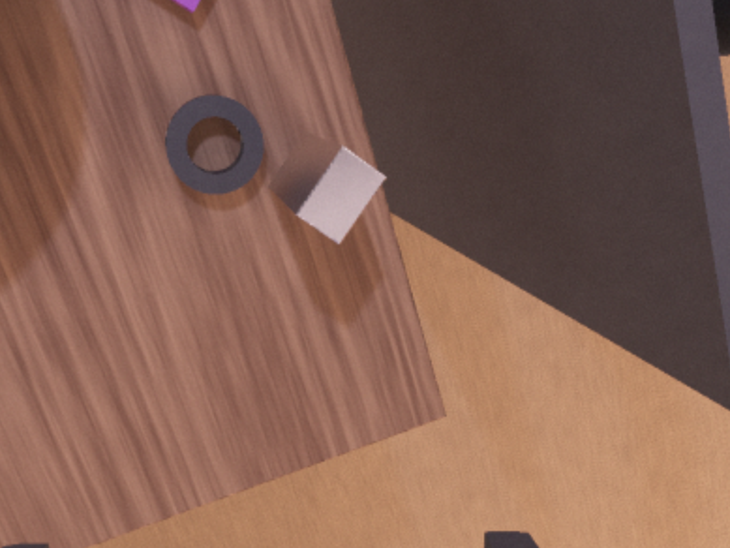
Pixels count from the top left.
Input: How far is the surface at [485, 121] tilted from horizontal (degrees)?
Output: Approximately 90°
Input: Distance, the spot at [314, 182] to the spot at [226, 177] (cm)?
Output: Approximately 9 cm
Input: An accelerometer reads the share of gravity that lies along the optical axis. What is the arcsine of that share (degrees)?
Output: Approximately 72°
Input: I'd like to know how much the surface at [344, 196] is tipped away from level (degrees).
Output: Approximately 0°
